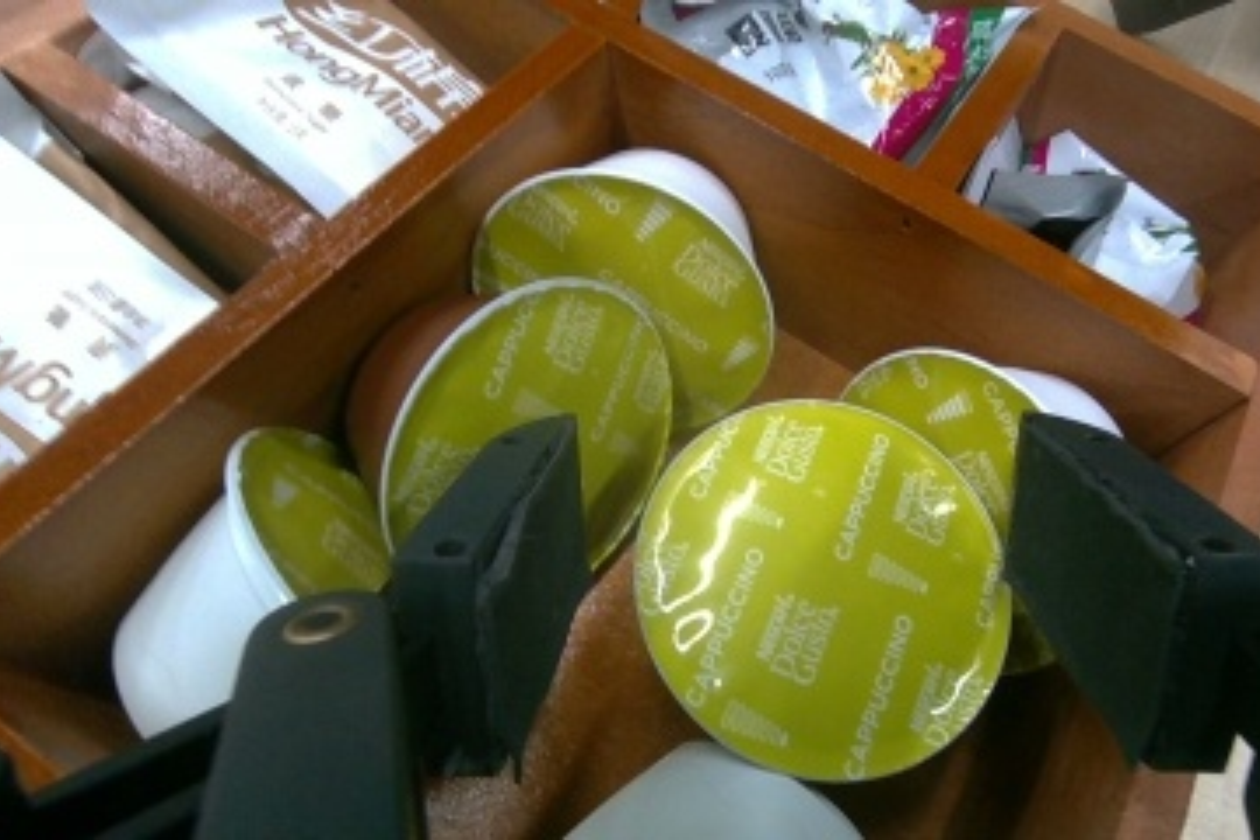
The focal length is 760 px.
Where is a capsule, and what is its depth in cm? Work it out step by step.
Pixel: (820, 586)
Edges: (822, 400), (822, 782)
Size in pixels = 782 - 400 = 382 px
Physical size ≈ 4.9 cm
Distance from the camera = focal length * physical size / size in pixels = 760 * 4.9 / 382 = 9.7 cm
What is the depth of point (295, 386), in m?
0.106
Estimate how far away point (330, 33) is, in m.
0.135
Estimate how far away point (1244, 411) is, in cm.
11.3
